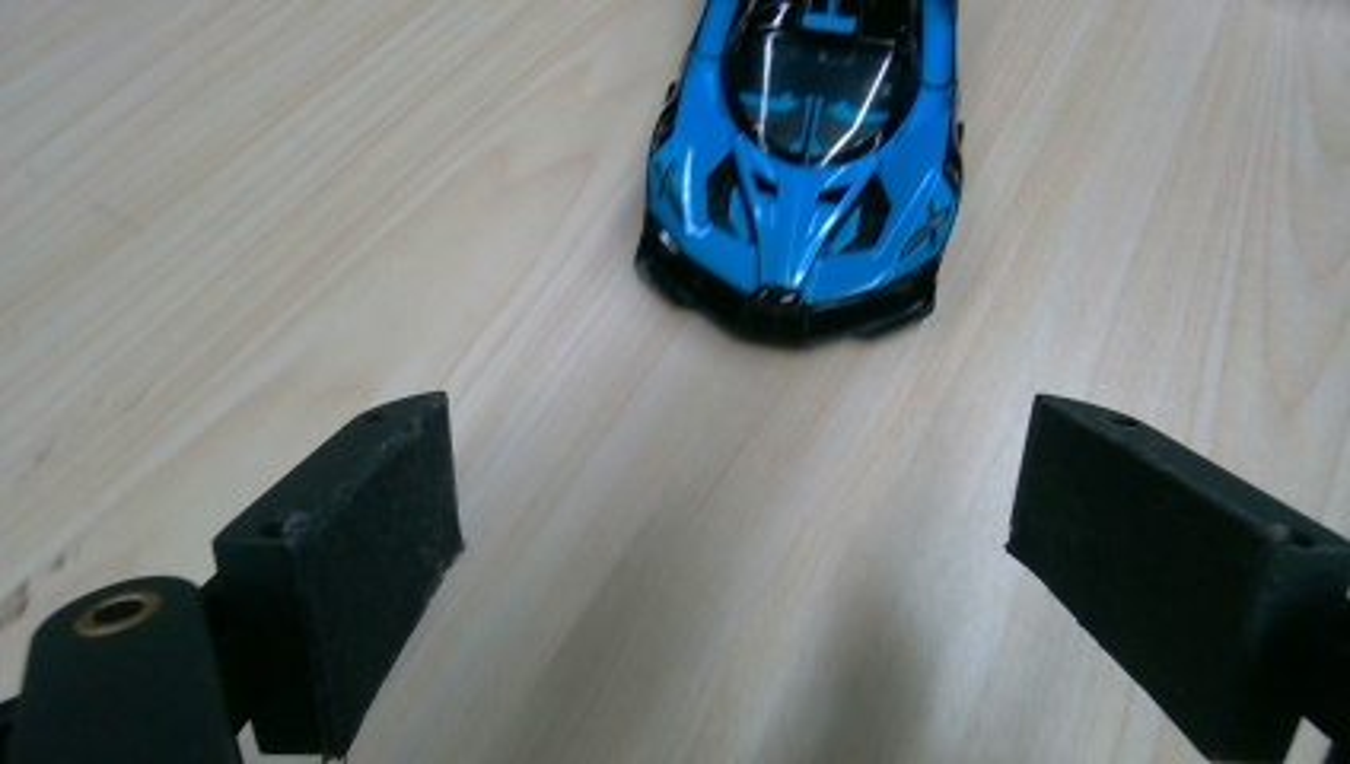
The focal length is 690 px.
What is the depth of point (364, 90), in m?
0.196
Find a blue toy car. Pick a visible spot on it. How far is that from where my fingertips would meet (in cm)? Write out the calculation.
Where the fingertips would meet: pixel (737, 422), depth ≈ 11.2 cm
Blue toy car: pixel (803, 167), depth ≈ 14.7 cm
Ahead = object depth − fingertip depth = 14.7 − 11.2 = 3.5 cm
Right of the fingertips ≈ 1.8 cm
Down from the fingertips ≈ -5.2 cm
Distance = √(ahead² + right² + down²) = √(3.5² + 1.8² + (-5.2)²) = 6.5 cm
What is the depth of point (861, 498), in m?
0.134
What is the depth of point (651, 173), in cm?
15.5
